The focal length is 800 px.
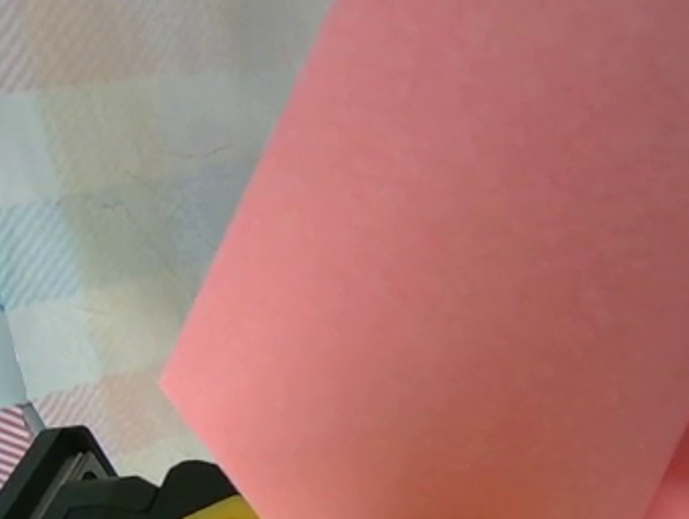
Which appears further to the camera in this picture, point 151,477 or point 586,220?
point 151,477

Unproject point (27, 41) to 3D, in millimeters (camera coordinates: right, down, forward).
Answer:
(-126, -86, 335)

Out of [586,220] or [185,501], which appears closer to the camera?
[586,220]

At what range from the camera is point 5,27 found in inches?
14.36

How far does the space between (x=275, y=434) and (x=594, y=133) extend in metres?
0.052

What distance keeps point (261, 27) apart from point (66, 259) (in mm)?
250

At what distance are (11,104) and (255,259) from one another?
1.116 feet

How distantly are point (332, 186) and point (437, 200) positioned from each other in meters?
0.013

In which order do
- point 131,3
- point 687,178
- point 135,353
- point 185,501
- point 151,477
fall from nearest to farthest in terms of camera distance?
1. point 687,178
2. point 185,501
3. point 131,3
4. point 135,353
5. point 151,477

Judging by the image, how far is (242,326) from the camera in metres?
0.099

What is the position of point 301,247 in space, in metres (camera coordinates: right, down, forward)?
(-0.005, -0.001, 0.093)

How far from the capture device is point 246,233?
9.8 cm

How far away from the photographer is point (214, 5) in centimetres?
18.2

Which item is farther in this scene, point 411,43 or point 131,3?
point 131,3

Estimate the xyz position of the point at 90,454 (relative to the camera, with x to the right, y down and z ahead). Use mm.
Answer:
(-55, 43, 174)

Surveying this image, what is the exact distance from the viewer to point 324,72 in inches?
3.57

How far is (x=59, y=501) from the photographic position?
15.4 centimetres

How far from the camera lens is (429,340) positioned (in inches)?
3.42

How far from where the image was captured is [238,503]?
149mm

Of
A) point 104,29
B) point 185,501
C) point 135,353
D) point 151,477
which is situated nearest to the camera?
point 185,501

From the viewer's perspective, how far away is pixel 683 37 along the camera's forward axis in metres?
0.074
